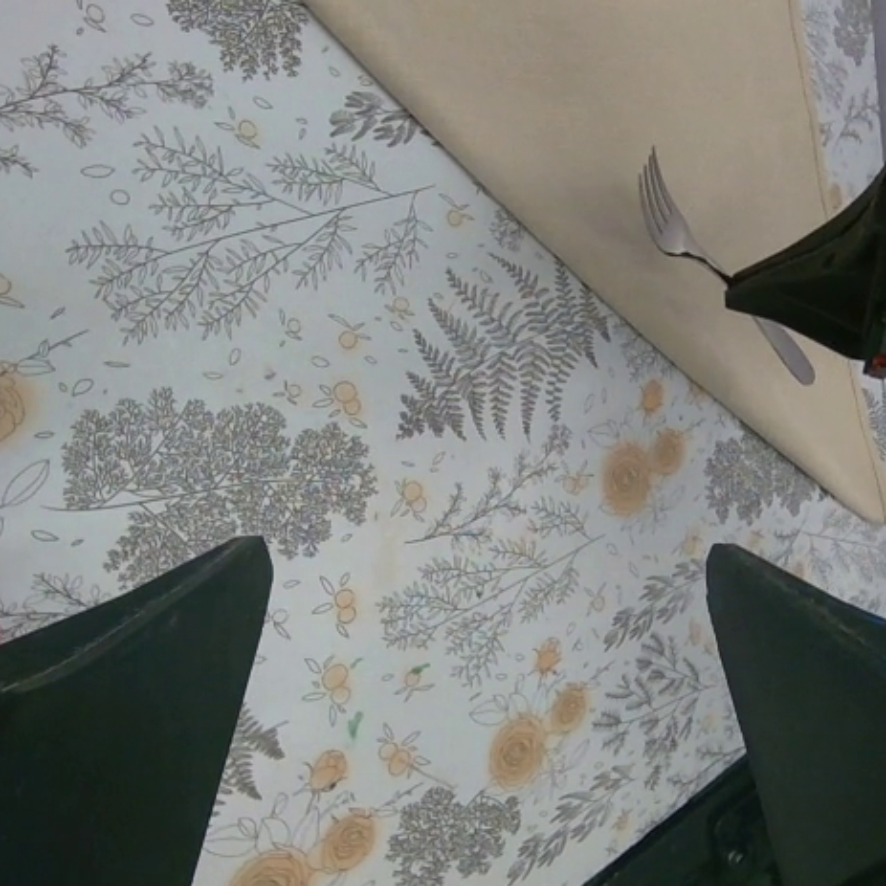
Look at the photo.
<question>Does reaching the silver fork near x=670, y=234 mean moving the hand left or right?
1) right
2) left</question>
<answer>1</answer>
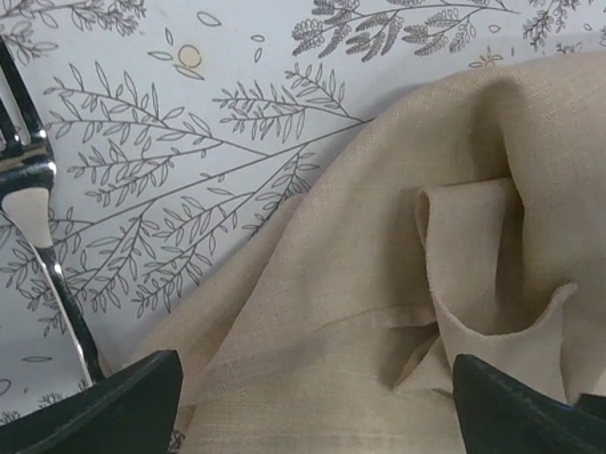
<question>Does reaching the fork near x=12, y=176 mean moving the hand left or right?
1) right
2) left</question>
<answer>2</answer>
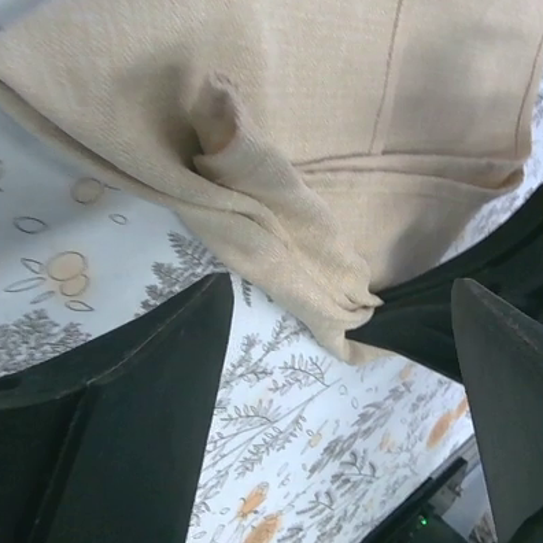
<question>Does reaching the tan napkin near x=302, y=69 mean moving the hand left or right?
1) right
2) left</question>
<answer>2</answer>
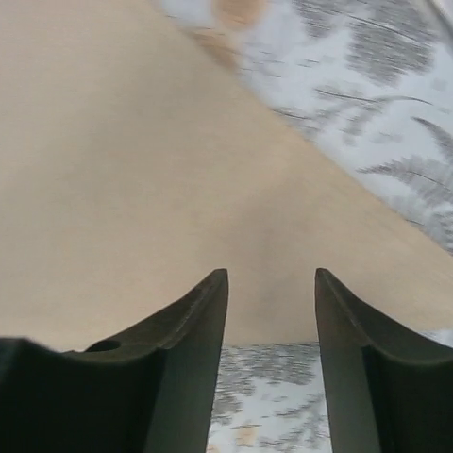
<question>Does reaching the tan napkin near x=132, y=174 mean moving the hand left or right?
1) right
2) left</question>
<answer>2</answer>
